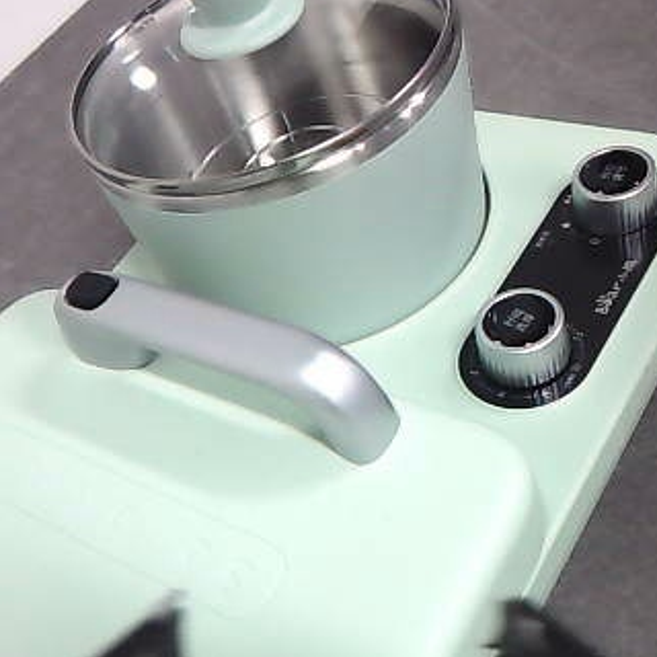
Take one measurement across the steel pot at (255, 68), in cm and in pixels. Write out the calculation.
Physical size ≈ 15.7 cm
Opposite edges: (75, 138), (473, 125)
Apparent size = √((473 − 75)² + (138 − 125)²) = 398 px
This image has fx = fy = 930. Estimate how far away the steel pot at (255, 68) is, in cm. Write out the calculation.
Distance from the camera = focal length × physical size / apparent size = 930 × 15.7 / 398 = 36.7 cm
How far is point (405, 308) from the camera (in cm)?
38.1
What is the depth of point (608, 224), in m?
0.373
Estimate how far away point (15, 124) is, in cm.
68.5
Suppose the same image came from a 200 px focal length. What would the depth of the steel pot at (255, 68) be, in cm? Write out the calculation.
Distance from the camera = focal length × physical size / apparent size = 200 × 15.7 / 398 = 7.9 cm
